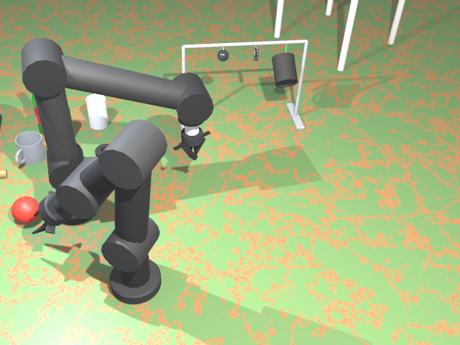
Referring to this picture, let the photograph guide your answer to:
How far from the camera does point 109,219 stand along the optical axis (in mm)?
1626

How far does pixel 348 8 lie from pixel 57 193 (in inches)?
81.32

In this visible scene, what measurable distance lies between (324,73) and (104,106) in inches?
37.74

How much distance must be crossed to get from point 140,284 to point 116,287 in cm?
6.3

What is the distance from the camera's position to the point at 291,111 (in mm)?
2071

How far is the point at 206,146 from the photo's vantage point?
75.09 inches

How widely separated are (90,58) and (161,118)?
1.775 feet

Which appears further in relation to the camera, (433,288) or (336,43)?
(336,43)

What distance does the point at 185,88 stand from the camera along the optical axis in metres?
1.460

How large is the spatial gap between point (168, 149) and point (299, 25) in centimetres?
112.9

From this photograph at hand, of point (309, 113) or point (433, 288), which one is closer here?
point (433, 288)

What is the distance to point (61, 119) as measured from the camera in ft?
4.543

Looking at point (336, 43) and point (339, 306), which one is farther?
point (336, 43)

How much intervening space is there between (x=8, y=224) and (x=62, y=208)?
0.357 m

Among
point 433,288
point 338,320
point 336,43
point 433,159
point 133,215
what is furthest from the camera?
point 336,43

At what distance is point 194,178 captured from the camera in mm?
1779

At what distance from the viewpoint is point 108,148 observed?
1.078 m

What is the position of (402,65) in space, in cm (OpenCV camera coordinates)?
(76.8, -47.7, 239.4)

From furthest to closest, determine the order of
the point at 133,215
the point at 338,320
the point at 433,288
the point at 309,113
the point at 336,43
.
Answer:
the point at 336,43 → the point at 309,113 → the point at 433,288 → the point at 338,320 → the point at 133,215

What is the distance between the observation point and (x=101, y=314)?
138.1cm

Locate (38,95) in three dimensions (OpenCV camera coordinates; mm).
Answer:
(-462, -186, 1299)

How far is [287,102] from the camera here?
2135mm

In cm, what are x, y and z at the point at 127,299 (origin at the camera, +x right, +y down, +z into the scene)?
(-26.4, 32.7, 139.0)
